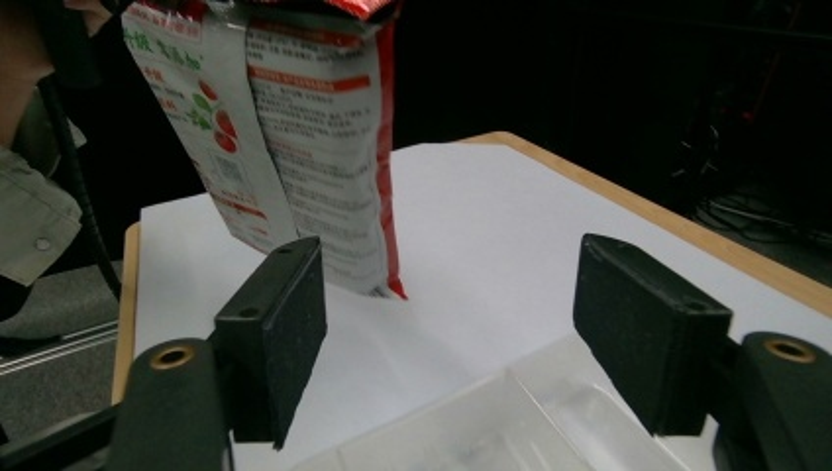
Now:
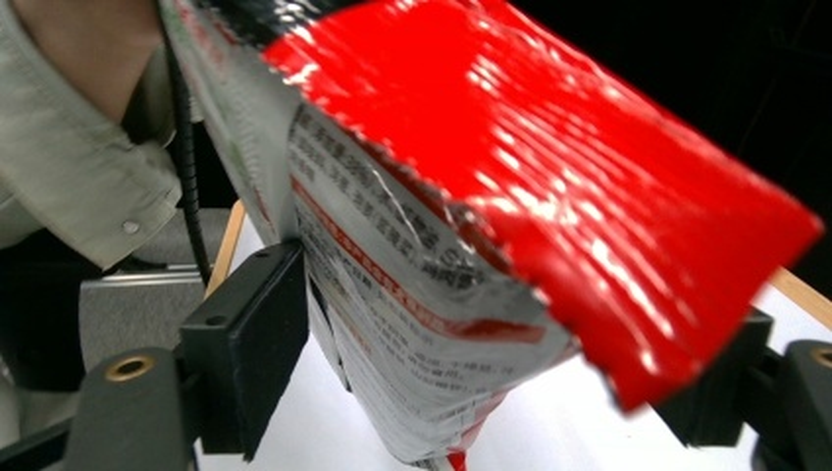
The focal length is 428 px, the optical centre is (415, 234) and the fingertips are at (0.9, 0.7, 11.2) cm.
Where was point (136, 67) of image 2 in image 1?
[24, 99]
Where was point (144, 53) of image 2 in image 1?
[32, 86]
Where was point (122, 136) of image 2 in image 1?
[22, 160]
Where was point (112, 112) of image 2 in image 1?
[5, 141]
